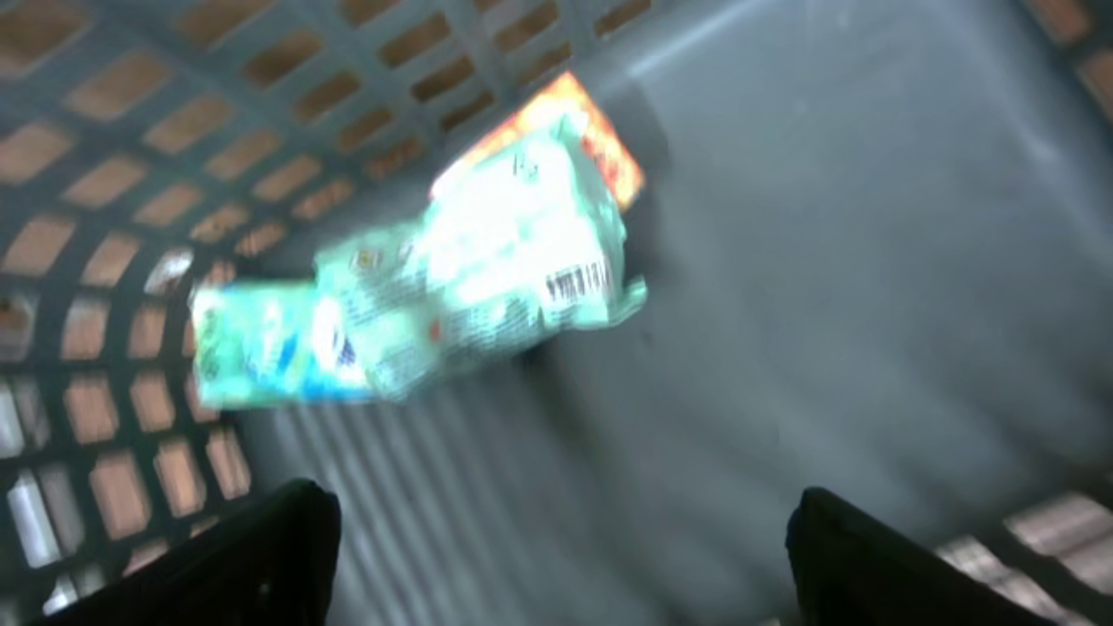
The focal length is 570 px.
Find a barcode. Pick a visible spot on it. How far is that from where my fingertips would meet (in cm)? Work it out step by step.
Where the fingertips would meet: pixel (553, 514), depth ≈ 9.5 cm
Barcode: pixel (578, 284), depth ≈ 20.8 cm
Forward = object depth − fingertip depth = 20.8 − 9.5 = 11.3 cm
Right of the fingertips ≈ 0.8 cm
Down from the fingertips ≈ -4.5 cm
Distance = √(forward² + right² + down²) = √(11.3² + 0.8² + (-4.5)²) = 12.2 cm
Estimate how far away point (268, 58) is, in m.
0.172
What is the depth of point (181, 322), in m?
0.244
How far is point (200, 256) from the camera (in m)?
0.241
